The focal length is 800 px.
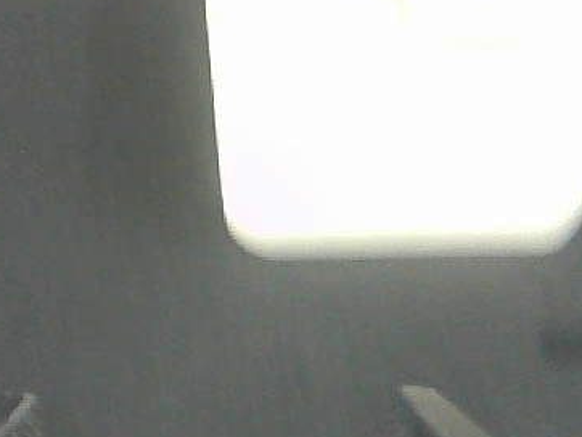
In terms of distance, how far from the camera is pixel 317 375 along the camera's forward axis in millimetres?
421

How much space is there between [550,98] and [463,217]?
97mm

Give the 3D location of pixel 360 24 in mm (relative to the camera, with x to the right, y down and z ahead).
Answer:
(29, -82, 351)

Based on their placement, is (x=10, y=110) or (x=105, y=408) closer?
(x=105, y=408)

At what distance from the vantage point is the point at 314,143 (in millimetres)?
409

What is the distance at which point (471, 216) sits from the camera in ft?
1.56

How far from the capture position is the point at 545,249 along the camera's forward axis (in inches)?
19.53

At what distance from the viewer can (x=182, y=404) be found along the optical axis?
15.75 inches

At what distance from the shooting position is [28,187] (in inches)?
18.90

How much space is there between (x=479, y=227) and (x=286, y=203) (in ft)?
0.39

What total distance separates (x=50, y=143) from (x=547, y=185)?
0.30 metres

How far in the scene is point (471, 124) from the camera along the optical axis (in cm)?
40.8

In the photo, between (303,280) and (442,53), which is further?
(303,280)

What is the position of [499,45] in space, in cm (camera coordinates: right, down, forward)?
(9.1, -7.6, 36.9)

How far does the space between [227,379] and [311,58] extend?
0.17m

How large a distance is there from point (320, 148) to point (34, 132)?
0.679 ft

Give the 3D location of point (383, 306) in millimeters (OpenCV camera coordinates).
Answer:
(51, 49, 455)

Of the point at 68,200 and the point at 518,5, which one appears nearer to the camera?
the point at 518,5

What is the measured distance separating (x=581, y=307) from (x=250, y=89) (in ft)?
0.76

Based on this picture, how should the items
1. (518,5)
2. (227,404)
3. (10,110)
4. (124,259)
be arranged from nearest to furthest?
(518,5)
(227,404)
(124,259)
(10,110)

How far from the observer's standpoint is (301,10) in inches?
13.50

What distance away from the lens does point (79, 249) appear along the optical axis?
0.45m

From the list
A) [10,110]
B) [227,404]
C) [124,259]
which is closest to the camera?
[227,404]
